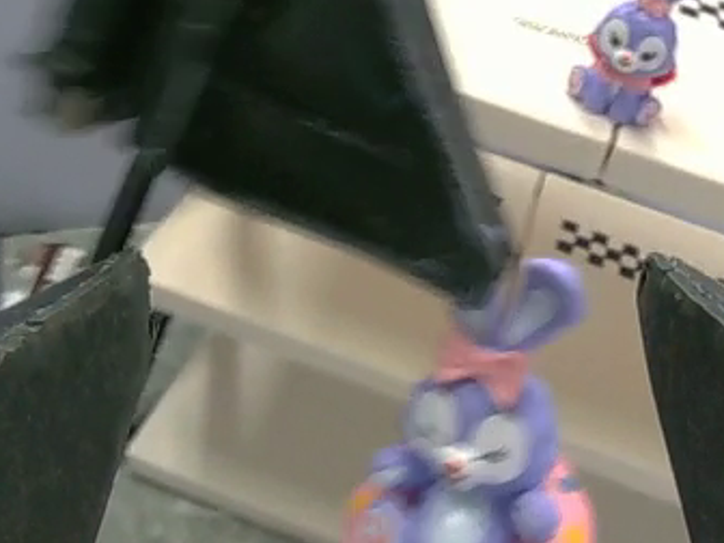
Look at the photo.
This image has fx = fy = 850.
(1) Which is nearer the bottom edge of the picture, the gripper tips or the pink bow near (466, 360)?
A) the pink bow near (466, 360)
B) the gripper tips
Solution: A) the pink bow near (466, 360)
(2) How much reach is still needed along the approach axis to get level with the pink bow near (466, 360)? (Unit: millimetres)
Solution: 8 mm
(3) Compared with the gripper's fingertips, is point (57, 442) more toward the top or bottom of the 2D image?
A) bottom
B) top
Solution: A) bottom
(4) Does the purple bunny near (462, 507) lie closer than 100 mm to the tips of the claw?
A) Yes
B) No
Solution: A) Yes
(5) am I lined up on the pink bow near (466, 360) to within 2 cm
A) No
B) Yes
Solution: A) No
